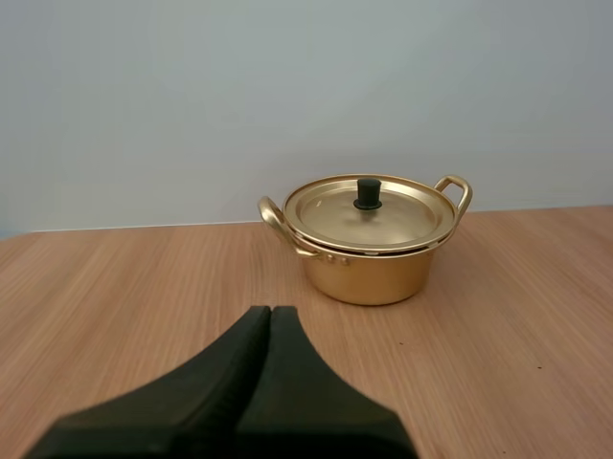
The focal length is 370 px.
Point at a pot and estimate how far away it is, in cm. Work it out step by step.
Position in the image: (367, 233)
Edge pixels: (365, 175), (365, 304)
Size in the image = 304 − 175 = 129 px
Real size ≈ 12.5 cm
Depth = focal length × real size ÷ size in the image = 370 × 12.5 ÷ 129 = 35.9 cm
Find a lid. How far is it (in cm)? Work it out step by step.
Position in the image: (365, 214)
Edge pixels: (284, 214), (455, 214)
Size in the image = 455 − 284 = 171 px
Real size ≈ 16.4 cm
Depth = focal length × real size ÷ size in the image = 370 × 16.4 ÷ 171 = 35.5 cm
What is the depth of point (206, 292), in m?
0.38
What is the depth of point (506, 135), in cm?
47.9
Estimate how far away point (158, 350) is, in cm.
30.8
